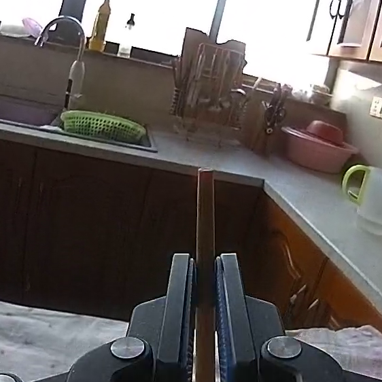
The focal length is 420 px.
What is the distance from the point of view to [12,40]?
1.531m

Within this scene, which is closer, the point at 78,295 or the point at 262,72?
the point at 78,295

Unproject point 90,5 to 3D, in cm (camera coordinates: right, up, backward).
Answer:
(-46.1, 83.0, -172.7)

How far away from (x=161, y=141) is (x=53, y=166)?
1.395 feet

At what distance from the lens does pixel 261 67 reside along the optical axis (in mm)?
1938

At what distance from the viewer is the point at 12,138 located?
3.784 ft

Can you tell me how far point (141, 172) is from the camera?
4.137 ft

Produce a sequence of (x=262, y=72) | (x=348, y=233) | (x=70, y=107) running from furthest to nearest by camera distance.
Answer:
(x=262, y=72) → (x=70, y=107) → (x=348, y=233)

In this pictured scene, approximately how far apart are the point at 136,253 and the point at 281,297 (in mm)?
502

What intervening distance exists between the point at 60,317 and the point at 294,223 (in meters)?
0.734

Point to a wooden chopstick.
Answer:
(204, 225)

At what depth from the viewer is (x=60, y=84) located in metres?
1.610

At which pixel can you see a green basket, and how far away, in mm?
(100,123), 1304 mm

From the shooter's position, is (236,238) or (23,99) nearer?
(236,238)

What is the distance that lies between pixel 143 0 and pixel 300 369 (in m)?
1.927

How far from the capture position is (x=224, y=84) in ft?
5.150

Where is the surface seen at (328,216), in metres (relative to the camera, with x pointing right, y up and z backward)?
(0.370, -0.072, -1.086)

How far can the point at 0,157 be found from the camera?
1.164m

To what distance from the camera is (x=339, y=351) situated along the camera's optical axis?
582 millimetres
